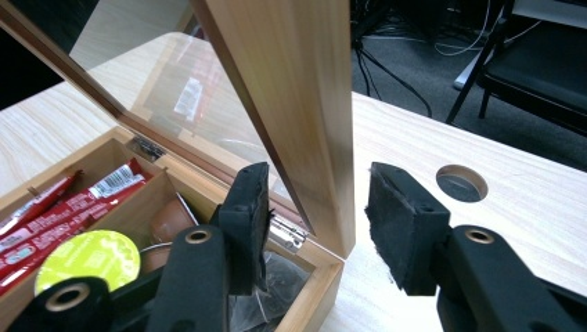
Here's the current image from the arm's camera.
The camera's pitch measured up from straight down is 42°.
